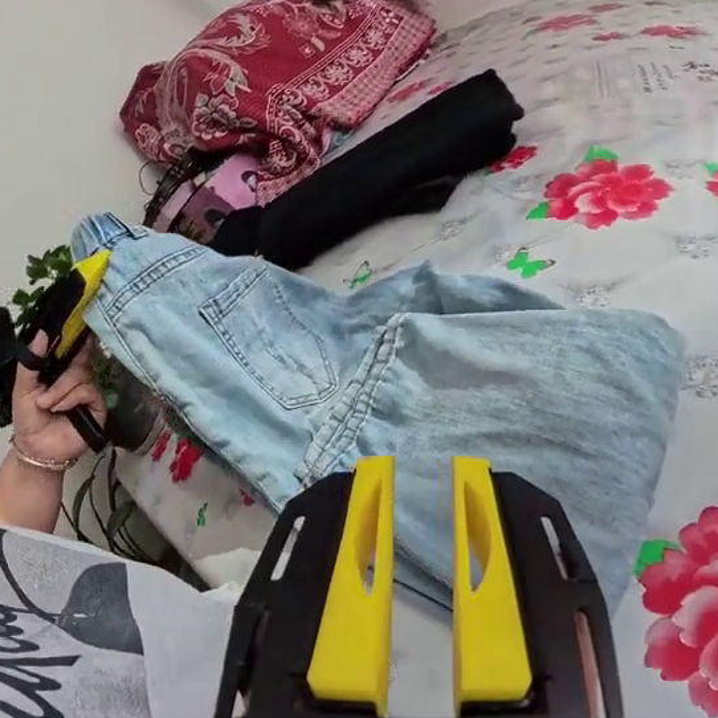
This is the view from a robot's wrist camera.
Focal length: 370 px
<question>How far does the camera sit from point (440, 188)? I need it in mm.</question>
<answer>618</answer>
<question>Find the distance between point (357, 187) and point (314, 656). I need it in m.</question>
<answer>0.78</answer>
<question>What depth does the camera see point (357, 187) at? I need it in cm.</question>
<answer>73</answer>
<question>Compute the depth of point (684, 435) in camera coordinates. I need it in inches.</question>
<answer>9</answer>
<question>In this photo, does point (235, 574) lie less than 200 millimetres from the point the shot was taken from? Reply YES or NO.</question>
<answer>NO.</answer>
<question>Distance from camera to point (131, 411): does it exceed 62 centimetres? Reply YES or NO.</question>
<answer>YES.</answer>
